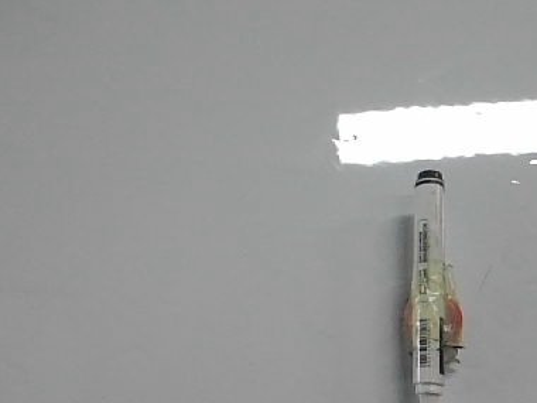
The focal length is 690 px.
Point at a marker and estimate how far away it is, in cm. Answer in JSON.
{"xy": [433, 308], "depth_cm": 33.6}
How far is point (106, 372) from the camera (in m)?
0.341
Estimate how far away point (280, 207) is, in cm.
37.7
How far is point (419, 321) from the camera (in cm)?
33.4
